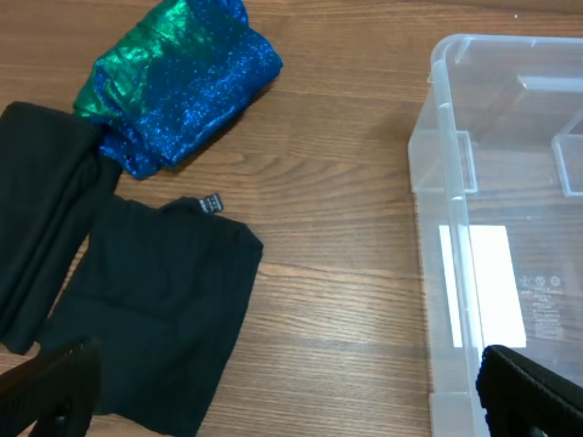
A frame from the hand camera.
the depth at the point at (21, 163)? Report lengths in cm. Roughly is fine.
38
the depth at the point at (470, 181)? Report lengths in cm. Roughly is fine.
44
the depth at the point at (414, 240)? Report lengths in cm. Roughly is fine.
42
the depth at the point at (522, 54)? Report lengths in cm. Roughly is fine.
34
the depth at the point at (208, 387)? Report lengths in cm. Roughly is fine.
35
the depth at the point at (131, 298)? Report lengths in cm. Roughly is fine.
37
